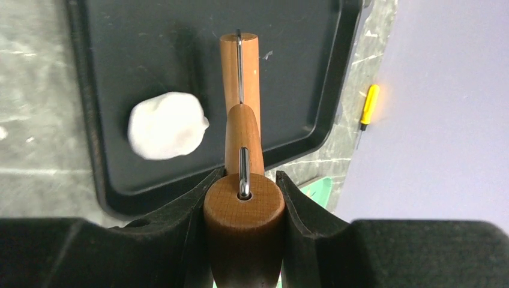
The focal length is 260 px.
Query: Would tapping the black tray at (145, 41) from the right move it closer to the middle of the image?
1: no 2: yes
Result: 1
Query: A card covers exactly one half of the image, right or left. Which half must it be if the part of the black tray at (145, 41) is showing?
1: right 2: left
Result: 1
